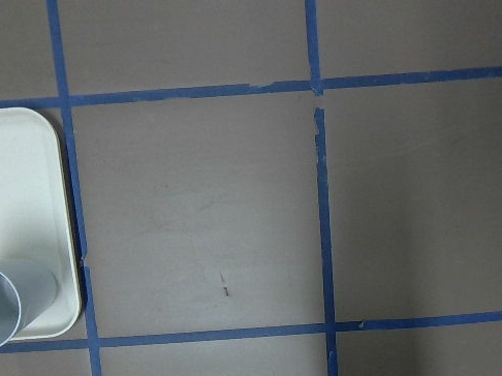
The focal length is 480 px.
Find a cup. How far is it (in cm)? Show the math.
Pixel: (6, 307)
Opposite edges: (10, 259), (10, 338)
Apparent size = 338 − 259 = 79 px
Actual size ≈ 6.9 cm
Distance = focal length × actual size ÷ apparent size = 480 × 6.9 ÷ 79 = 41.9 cm
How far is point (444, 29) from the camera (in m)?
0.450
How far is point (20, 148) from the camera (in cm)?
45.8
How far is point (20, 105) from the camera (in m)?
0.456
